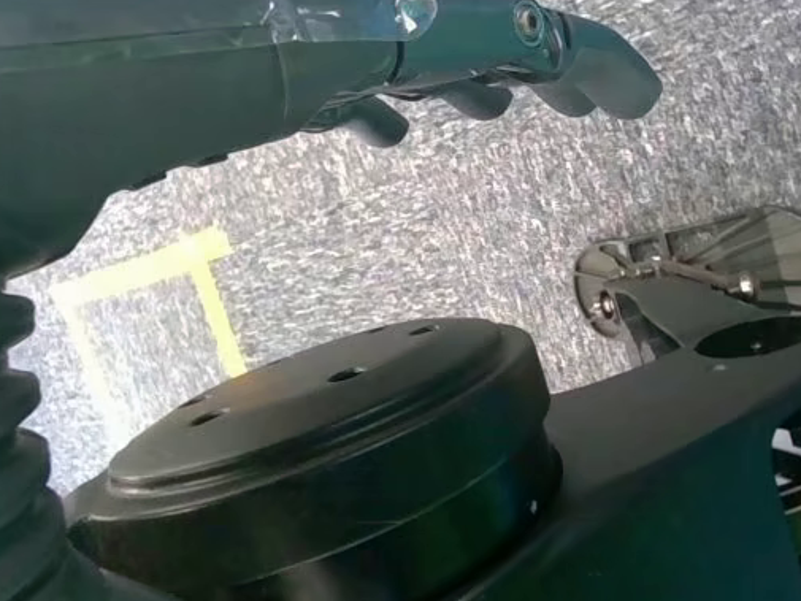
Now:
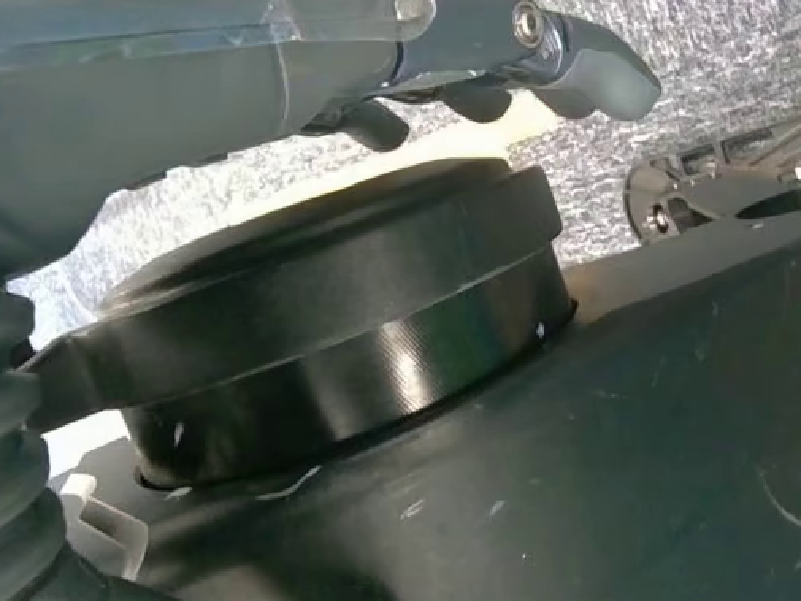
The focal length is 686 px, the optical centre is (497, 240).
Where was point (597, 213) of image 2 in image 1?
[549, 290]
